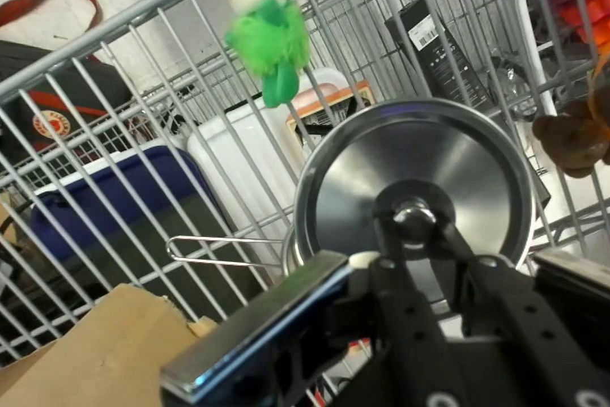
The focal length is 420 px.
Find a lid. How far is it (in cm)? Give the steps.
Location: (344, 186)
Edge pixels: (300, 178), (528, 181)
Apparent span = sqrt((528 - 300)^2 + (181 - 178)^2) = 228 px
Physical span ≈ 10.1 cm
Depth = focal length * physical span / apparent span = 420 * 10.1 / 228 = 18.6 cm
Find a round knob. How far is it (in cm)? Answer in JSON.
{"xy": [415, 216], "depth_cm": 17.0}
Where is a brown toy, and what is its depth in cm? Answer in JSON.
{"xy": [582, 135], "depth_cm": 24.9}
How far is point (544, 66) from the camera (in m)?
0.73
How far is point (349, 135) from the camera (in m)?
0.18
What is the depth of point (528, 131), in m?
0.80
